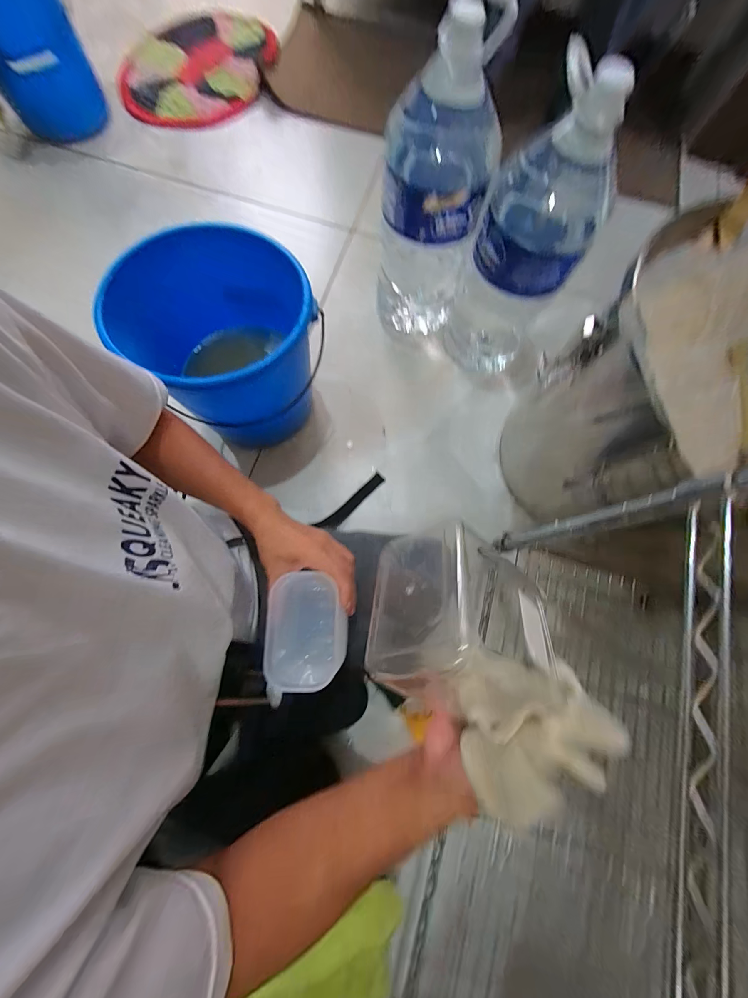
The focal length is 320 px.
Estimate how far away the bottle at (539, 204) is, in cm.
52.5
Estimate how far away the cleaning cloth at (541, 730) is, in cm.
20.4
